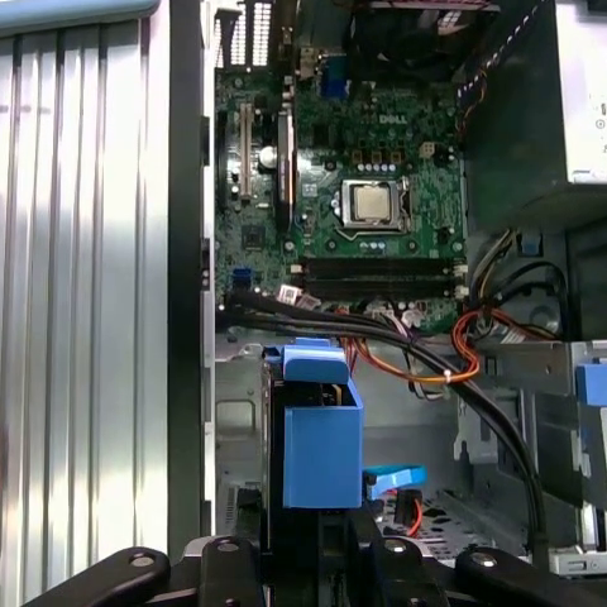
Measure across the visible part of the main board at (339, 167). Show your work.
True size ~ 20.5 cm
Endpoints: (337, 304), (341, 84)
Size in the image = sqrt((341 - 337)**2 + (304 - 84)**2) = 220 px
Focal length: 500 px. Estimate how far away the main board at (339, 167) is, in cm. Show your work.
Depth = focal length * true size / size in the image = 500 * 20.5 / 220 = 46.6 cm
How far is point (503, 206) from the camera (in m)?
0.411
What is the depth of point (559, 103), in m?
0.335
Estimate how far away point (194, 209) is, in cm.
29.3
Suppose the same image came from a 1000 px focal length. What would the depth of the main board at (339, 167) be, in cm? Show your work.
Depth = focal length * true size / size in the image = 1000 * 20.5 / 220 = 93.2 cm
